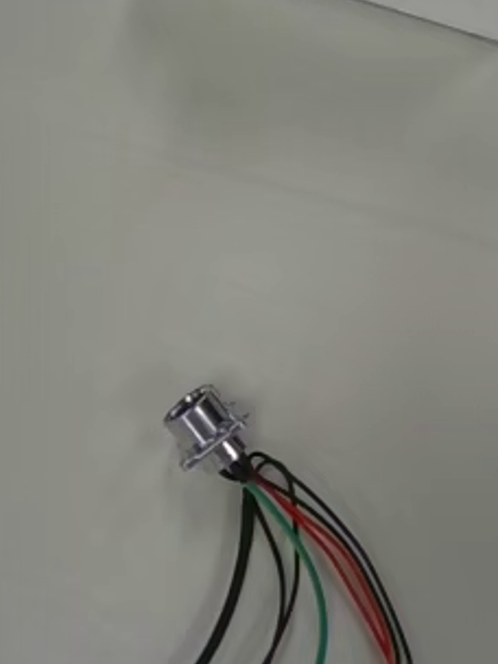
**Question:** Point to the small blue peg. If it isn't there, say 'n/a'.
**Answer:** n/a

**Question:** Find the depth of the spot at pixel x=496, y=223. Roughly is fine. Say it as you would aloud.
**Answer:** eighteen inches

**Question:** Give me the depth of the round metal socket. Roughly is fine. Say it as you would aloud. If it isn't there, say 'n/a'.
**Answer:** fifteen inches

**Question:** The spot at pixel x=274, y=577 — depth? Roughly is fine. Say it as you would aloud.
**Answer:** fifteen inches

